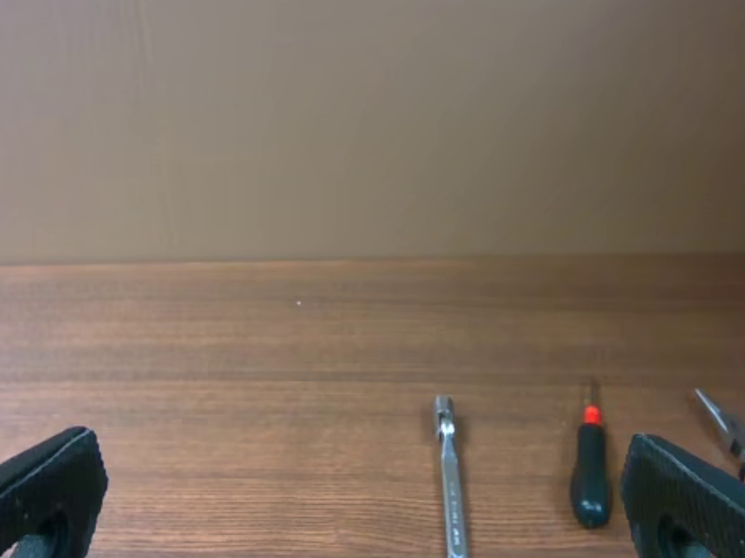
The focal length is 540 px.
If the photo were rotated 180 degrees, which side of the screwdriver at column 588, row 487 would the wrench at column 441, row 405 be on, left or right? right
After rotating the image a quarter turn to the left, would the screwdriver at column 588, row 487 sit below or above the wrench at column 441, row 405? above
